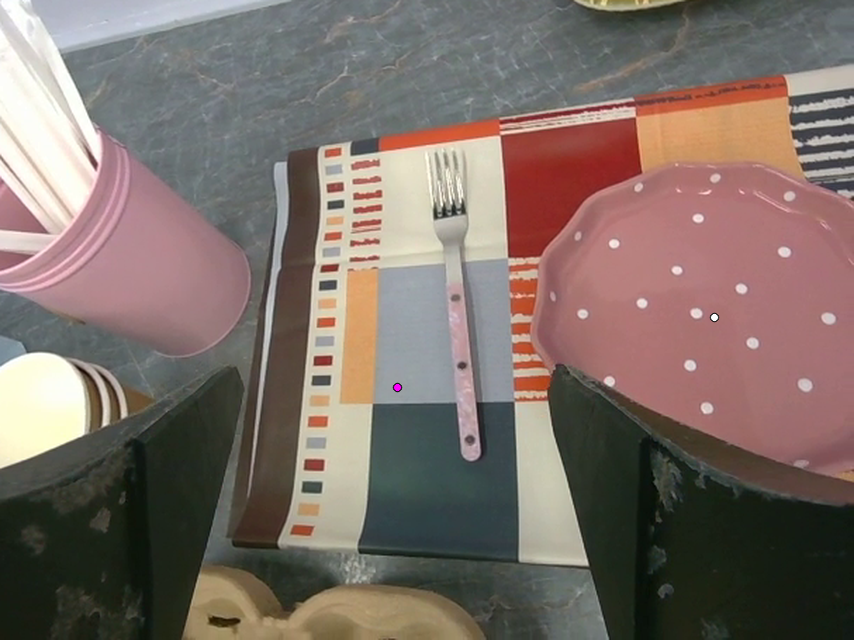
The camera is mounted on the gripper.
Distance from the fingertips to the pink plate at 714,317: 25 cm.
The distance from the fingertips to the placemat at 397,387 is 22 cm.
